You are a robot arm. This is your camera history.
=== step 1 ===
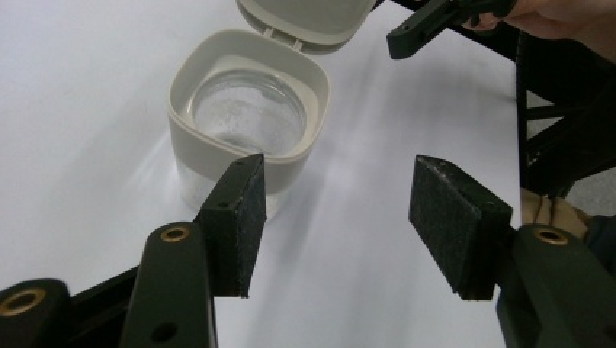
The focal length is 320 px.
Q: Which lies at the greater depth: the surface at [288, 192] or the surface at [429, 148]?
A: the surface at [429, 148]
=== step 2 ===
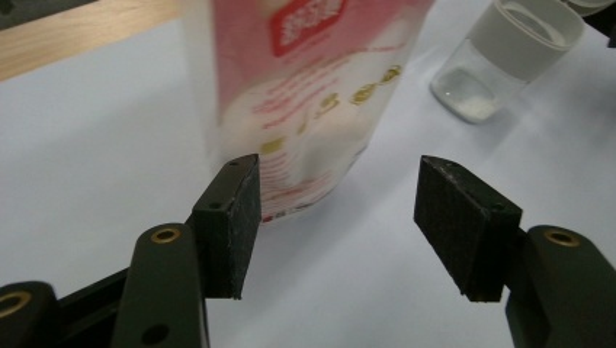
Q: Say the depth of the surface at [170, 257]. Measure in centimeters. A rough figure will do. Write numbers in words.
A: six centimetres
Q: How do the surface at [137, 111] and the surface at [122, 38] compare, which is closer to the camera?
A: the surface at [137, 111]
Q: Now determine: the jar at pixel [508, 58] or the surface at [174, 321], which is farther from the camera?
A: the jar at pixel [508, 58]
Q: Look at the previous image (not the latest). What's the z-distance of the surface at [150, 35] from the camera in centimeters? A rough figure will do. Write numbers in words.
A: twenty-eight centimetres
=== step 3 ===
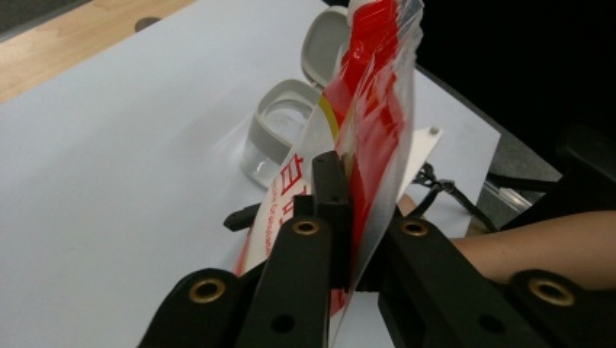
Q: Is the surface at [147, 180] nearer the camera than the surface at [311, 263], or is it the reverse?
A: the surface at [311, 263]
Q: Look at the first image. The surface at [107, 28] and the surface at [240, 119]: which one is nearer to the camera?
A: the surface at [240, 119]
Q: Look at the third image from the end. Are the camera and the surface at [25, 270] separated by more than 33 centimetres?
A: no
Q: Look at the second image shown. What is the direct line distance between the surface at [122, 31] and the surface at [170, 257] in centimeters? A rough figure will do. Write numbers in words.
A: thirty-four centimetres
